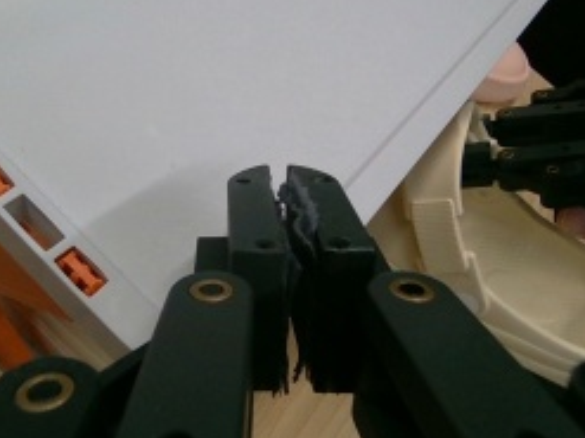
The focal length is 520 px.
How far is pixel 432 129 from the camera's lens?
15.3cm

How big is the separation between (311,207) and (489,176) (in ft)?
0.66

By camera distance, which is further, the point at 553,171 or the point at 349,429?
the point at 349,429

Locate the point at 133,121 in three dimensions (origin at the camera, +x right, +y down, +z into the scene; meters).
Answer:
(-0.037, -0.023, 0.117)

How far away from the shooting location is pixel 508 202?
12.65 inches

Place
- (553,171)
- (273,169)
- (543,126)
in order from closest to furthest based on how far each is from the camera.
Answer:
(273,169), (553,171), (543,126)

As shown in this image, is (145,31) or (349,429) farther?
(349,429)

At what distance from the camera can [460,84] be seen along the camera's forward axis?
17.0 cm

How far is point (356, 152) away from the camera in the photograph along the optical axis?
0.14 m

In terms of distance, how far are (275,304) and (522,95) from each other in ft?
1.65

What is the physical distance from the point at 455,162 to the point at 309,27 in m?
0.12

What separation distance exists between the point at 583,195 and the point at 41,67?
0.23 meters

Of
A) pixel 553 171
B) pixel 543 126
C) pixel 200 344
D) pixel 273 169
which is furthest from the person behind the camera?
pixel 543 126

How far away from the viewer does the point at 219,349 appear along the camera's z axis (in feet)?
0.20

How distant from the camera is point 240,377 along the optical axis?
0.06 m

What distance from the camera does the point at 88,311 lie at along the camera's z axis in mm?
92

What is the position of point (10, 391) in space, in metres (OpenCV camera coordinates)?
(-0.031, 0.019, 0.053)

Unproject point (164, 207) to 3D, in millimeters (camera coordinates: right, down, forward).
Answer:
(-28, -3, 110)

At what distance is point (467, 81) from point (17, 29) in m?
0.14

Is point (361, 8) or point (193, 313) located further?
point (361, 8)

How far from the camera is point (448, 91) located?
0.17 m

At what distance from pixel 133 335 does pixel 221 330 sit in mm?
36

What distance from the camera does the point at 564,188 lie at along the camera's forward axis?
24.2 cm
